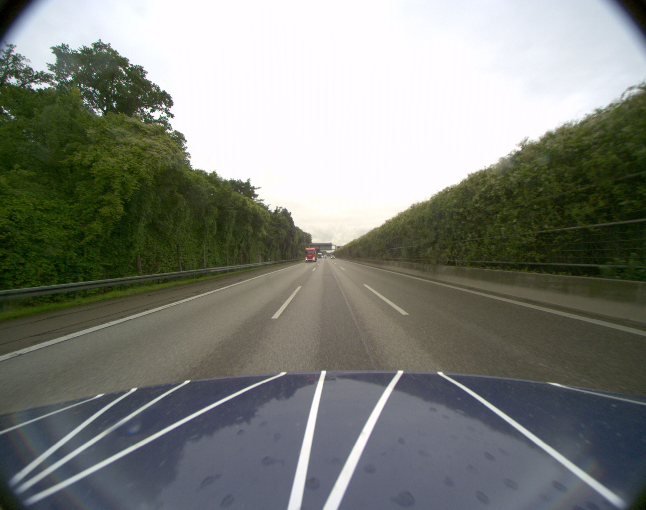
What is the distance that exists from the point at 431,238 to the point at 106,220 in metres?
17.1

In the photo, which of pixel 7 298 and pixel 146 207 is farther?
pixel 146 207

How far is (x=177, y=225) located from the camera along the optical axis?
641 inches

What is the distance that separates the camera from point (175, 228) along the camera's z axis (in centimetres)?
1612

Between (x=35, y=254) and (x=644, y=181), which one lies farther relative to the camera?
(x=35, y=254)

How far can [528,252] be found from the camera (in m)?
7.67

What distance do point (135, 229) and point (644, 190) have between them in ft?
61.3

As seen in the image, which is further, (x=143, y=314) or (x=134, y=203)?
(x=134, y=203)

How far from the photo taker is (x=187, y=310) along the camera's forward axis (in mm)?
7501

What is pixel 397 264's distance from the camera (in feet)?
63.5

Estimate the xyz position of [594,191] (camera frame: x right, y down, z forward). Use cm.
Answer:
(664, -162, 558)

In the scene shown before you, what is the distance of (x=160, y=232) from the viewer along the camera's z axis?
14.8m

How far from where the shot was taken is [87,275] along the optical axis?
1117 cm

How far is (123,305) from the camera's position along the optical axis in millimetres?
8677

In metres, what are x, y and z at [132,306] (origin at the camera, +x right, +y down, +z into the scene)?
(-7.13, 1.81, 8.43)

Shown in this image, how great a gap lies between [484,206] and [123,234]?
17477 mm

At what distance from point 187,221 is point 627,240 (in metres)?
21.1

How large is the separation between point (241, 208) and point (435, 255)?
2022cm

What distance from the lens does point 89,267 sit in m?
10.9

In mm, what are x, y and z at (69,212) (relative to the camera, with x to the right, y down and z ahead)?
(-11277, -1990, 10027)

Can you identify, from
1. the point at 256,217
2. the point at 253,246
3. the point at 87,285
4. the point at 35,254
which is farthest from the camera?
the point at 253,246

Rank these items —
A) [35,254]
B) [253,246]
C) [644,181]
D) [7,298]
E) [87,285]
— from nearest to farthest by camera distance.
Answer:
[644,181], [7,298], [35,254], [87,285], [253,246]

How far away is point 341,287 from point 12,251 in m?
13.0
